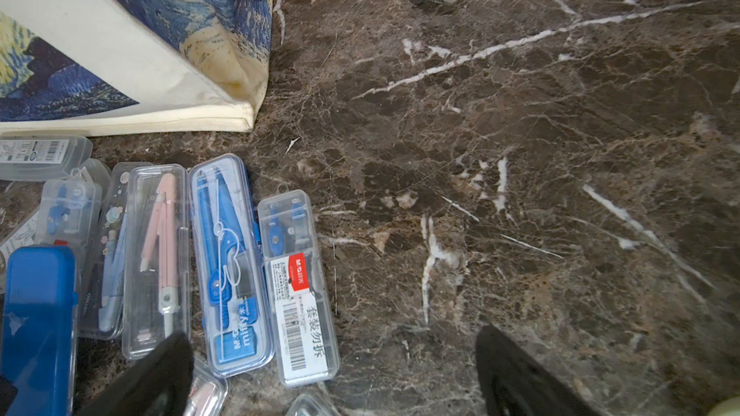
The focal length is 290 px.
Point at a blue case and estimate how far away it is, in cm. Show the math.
Location: (37, 362)
Endpoints: (2, 341), (75, 347)
Size in the image = sqrt((75 - 2)^2 + (347 - 341)^2) = 73 px
Actual size ≈ 5.6 cm
Depth = focal length * actual size / size in the image = 290 * 5.6 / 73 = 22.2 cm
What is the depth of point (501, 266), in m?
0.203
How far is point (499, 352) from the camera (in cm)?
8.2
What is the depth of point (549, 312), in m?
0.191
